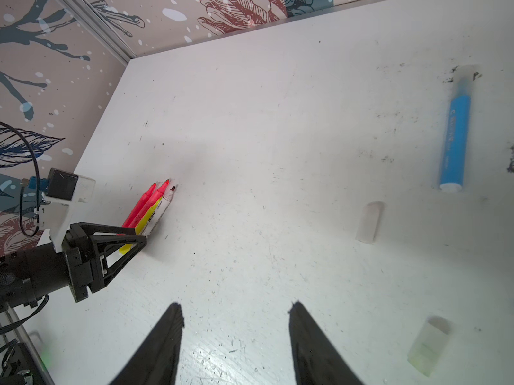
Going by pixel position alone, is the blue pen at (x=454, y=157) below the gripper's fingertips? No.
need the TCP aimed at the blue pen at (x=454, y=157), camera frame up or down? Up, in its own frame.
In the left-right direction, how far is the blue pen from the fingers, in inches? Around 8.4 inches to the right.
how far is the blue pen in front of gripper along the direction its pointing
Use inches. Something like 5.4 inches.
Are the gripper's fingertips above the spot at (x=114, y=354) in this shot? Yes.
